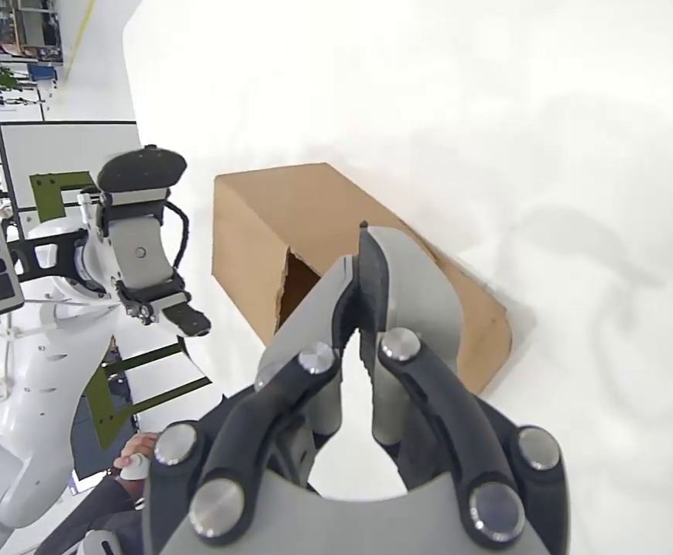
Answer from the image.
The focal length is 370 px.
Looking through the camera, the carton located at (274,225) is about 197 mm away.
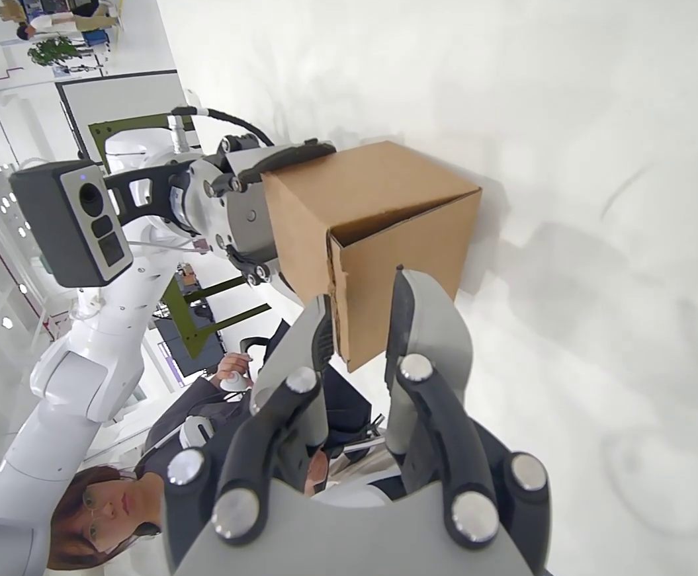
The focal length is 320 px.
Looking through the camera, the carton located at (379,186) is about 150 mm away.
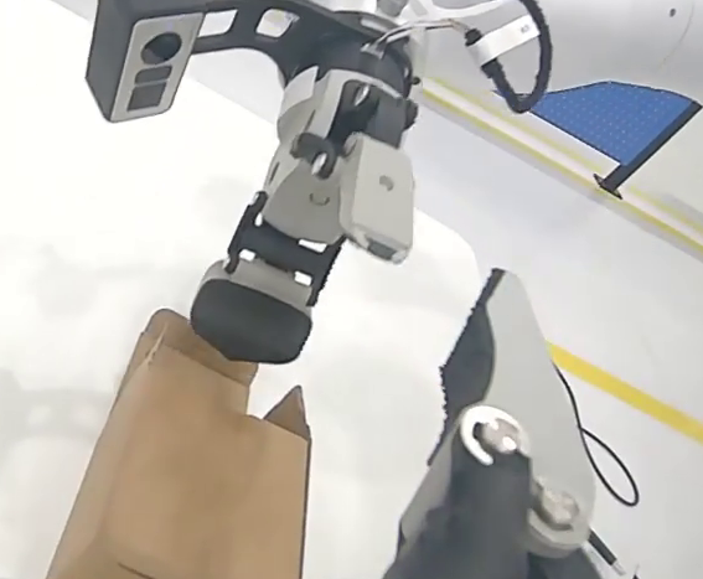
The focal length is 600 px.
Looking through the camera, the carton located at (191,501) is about 227 mm away.
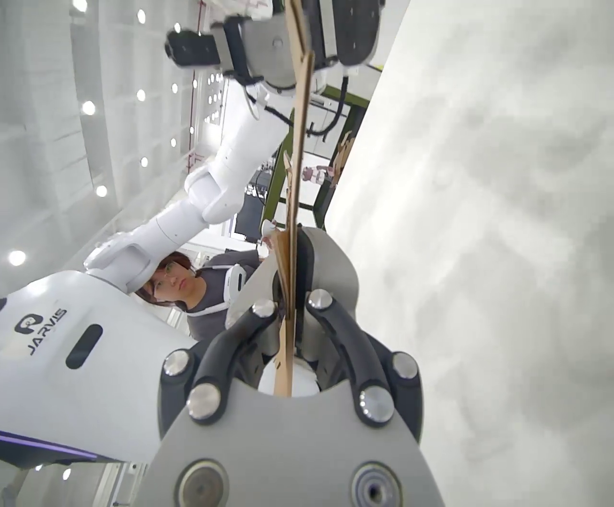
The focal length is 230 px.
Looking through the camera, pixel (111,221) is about 4457 mm away.
